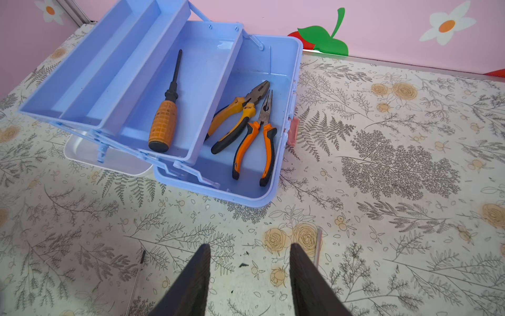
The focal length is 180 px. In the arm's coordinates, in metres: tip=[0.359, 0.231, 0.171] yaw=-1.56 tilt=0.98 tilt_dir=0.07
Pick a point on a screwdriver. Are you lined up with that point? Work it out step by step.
Screwdriver: pixel (162, 133)
Spot straight below the gripper: (259, 257)
Gap right in the picture ≈ -0.104 m
Gap up in the picture ≈ 0.117 m
Picture right, in the arm's axes = (cos(yaw), sin(yaw)) = (cos(-1.56), sin(-1.56)) = (0.011, -1.000)
Picture up, in the arm's axes = (-sin(yaw), cos(yaw)) = (1.000, 0.011)
Move = gap right × picture right + gap up × picture up = -0.104 × (0.011, -1.000) + 0.117 × (1.000, 0.011) = (0.116, 0.105) m
Goal = tip + move = (0.359, 0.231) + (0.116, 0.105) = (0.475, 0.336) m
Length of the move = √(0.116² + 0.105²) = 0.156 m
Lined up (within 0.02 m)? 0.156 ≥ 0.02, so no
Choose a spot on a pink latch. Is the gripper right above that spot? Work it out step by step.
Pink latch: pixel (293, 143)
Spot straight below the gripper: (259, 257)
Gap right in the picture ≈ 0.062 m
Gap up in the picture ≈ 0.150 m
Picture right, in the arm's axes = (cos(yaw), sin(yaw)) = (cos(-1.56), sin(-1.56)) = (0.011, -1.000)
Picture up, in the arm's axes = (-sin(yaw), cos(yaw)) = (1.000, 0.011)
Move = gap right × picture right + gap up × picture up = 0.062 × (0.011, -1.000) + 0.150 × (1.000, 0.011) = (0.151, -0.060) m
Goal = tip + move = (0.359, 0.231) + (0.151, -0.060) = (0.510, 0.171) m
Length of the move = √(0.151² + (-0.060)²) = 0.162 m
Lined up (within 0.02 m)? 0.162 ≥ 0.02, so no
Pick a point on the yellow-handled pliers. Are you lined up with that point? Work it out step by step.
Yellow-handled pliers: pixel (244, 104)
Spot straight below the gripper: (259, 257)
Gap right in the picture ≈ -0.017 m
Gap up in the picture ≈ 0.224 m
Picture right, in the arm's axes = (cos(yaw), sin(yaw)) = (cos(-1.56), sin(-1.56)) = (0.011, -1.000)
Picture up, in the arm's axes = (-sin(yaw), cos(yaw)) = (1.000, 0.011)
Move = gap right × picture right + gap up × picture up = -0.017 × (0.011, -1.000) + 0.224 × (1.000, 0.011) = (0.224, 0.019) m
Goal = tip + move = (0.359, 0.231) + (0.224, 0.019) = (0.583, 0.250) m
Length of the move = √(0.224² + 0.019²) = 0.225 m
Lined up (within 0.02 m)? 0.225 ≥ 0.02, so no
